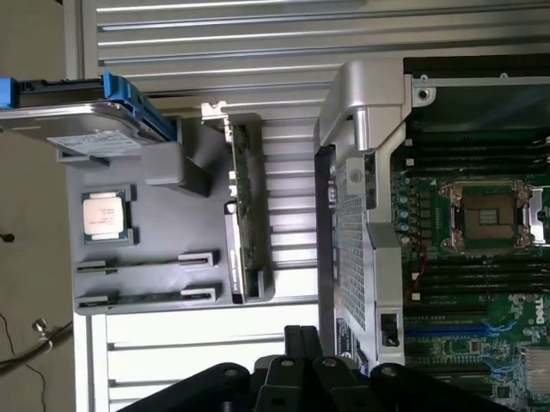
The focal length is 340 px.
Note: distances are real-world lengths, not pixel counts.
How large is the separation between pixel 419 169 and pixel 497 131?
92 mm

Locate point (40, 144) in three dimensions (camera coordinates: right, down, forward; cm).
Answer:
(-87.8, -24.6, 125.7)

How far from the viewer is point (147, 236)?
368 mm

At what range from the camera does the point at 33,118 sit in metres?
0.233

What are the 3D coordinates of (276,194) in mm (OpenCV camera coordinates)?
(2, -17, 379)

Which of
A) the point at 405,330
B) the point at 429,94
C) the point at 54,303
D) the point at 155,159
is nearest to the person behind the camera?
the point at 429,94

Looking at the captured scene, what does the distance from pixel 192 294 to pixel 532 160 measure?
0.384 m

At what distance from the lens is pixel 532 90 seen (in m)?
0.224

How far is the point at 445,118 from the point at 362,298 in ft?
0.613

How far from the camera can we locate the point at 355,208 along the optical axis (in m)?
0.246

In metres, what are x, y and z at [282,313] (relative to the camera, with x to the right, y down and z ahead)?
(0.009, 0.114, 0.372)

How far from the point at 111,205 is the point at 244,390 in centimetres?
30.8

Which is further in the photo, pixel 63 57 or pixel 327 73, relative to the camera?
pixel 63 57

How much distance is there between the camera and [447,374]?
34.8 cm

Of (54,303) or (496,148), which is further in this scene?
(54,303)

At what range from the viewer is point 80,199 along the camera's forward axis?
0.368m

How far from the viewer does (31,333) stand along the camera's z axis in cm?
121.8

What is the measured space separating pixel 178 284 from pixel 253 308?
3.40 inches

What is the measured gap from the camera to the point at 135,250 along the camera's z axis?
1.205ft

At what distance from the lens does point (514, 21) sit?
1.237 feet

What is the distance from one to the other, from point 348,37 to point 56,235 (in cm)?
126.7

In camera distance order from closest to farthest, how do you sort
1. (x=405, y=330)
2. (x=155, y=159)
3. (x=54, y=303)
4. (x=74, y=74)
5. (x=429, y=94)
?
(x=429, y=94) → (x=155, y=159) → (x=405, y=330) → (x=74, y=74) → (x=54, y=303)
